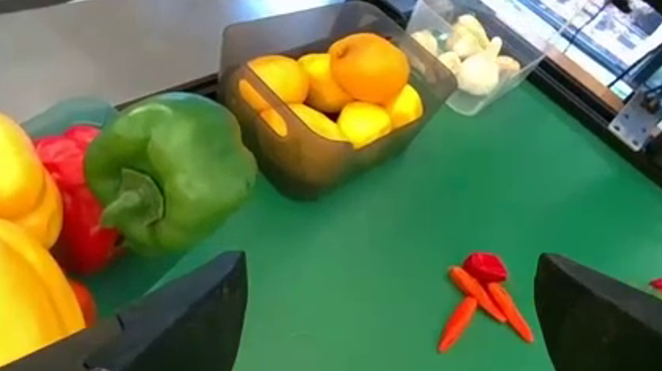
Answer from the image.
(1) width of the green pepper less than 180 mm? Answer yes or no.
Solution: yes
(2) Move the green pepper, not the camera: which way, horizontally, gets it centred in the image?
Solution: right
